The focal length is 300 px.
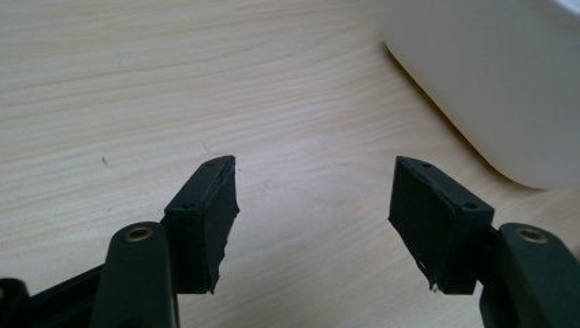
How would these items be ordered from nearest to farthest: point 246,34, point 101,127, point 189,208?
point 189,208 → point 101,127 → point 246,34

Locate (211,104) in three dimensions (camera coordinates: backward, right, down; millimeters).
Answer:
(-183, -48, -37)

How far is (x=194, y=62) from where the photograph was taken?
0.663ft

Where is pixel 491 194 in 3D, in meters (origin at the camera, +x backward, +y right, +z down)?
(-0.171, 0.117, 0.018)

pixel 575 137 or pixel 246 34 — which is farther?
pixel 246 34

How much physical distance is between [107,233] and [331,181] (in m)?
0.112

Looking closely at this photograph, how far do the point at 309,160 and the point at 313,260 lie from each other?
5.6 cm

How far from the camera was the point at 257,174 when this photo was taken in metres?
0.160

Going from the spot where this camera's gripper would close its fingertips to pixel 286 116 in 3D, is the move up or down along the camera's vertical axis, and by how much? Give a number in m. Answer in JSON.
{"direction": "up", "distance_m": 0.037}

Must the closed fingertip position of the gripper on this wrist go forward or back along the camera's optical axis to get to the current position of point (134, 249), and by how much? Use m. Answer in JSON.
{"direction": "back", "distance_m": 0.056}

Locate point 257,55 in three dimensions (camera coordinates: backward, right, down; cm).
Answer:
(-21.3, -2.3, -7.8)

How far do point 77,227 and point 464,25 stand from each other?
21.8cm

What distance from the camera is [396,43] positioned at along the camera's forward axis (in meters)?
0.210

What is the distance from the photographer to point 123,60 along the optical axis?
0.195 meters

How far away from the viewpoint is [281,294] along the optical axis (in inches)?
5.06

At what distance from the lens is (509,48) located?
14.1 centimetres

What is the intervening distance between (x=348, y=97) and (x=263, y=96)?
0.187ft

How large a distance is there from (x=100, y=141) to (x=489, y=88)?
211 millimetres

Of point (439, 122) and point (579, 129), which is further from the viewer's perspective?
point (439, 122)

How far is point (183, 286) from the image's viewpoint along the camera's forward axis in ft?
0.226

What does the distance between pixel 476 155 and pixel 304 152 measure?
0.361 ft

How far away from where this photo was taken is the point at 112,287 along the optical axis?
0.049 meters

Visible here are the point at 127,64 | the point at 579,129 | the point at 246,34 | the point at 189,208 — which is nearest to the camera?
the point at 189,208

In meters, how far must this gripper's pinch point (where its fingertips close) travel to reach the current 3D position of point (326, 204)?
0.045

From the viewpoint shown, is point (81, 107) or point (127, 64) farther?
point (127, 64)

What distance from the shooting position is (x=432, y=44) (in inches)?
7.13

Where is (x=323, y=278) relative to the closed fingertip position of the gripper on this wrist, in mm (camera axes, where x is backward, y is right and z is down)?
(-21, 6, 44)
